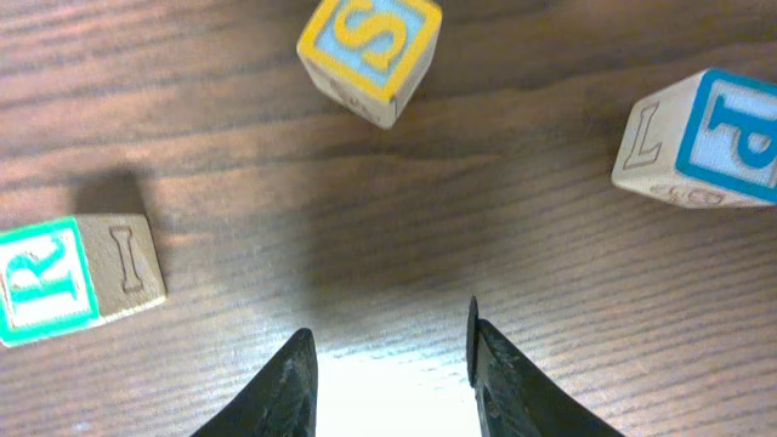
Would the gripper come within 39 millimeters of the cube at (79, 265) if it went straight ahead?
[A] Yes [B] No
B
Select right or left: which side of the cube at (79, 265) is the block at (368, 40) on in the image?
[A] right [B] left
A
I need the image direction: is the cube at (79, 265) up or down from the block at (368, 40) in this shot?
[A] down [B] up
A
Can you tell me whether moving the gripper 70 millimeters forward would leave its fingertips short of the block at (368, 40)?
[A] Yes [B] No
B
